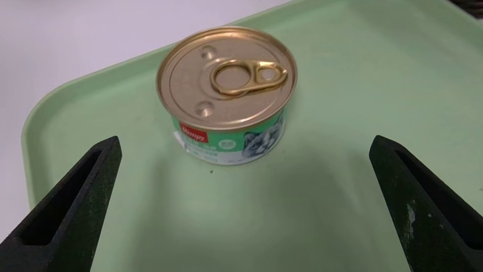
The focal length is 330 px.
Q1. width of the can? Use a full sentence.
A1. The width across the can works out to 6.4 cm.

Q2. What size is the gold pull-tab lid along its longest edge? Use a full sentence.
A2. The span of the gold pull-tab lid along its longest direction is 3.6 cm.

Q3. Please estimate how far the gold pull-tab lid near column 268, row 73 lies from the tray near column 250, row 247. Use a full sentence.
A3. In the real scene, the gold pull-tab lid near column 268, row 73 and the tray near column 250, row 247 are separated by 8.1 cm, point to point.

